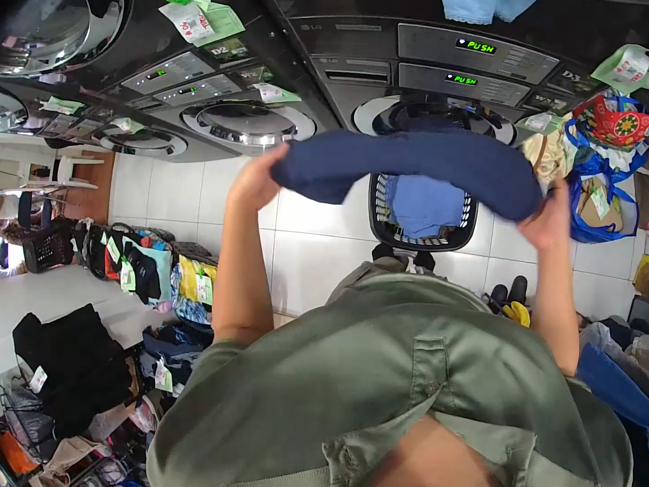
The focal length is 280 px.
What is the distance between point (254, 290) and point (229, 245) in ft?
0.240

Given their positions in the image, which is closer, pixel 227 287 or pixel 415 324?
pixel 415 324

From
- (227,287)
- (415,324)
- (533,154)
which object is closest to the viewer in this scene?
(415,324)

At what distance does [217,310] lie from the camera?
36.3cm

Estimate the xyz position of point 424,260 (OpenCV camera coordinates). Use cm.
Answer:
(44.9, 7.5, 118.6)

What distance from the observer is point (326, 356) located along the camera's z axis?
207 millimetres

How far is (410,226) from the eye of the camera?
3.552 ft

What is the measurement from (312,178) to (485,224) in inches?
47.42

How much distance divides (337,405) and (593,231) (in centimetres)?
137.9

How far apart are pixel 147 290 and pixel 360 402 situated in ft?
4.431

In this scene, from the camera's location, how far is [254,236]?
15.72 inches

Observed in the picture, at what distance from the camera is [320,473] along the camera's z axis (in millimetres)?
120

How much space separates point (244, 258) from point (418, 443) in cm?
31.6

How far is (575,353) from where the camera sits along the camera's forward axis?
0.240m

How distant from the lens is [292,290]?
152.8 centimetres

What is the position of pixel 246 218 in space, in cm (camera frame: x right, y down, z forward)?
(-11.2, -3.6, 38.4)

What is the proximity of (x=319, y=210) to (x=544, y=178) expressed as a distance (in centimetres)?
115.1

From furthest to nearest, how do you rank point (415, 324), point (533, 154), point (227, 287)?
point (533, 154) > point (227, 287) > point (415, 324)

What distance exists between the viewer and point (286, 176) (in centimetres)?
39.4

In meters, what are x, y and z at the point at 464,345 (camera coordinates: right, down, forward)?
(0.116, 0.086, 0.199)

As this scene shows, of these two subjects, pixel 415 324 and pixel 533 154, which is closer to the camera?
pixel 415 324

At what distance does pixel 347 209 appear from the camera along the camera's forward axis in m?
1.556
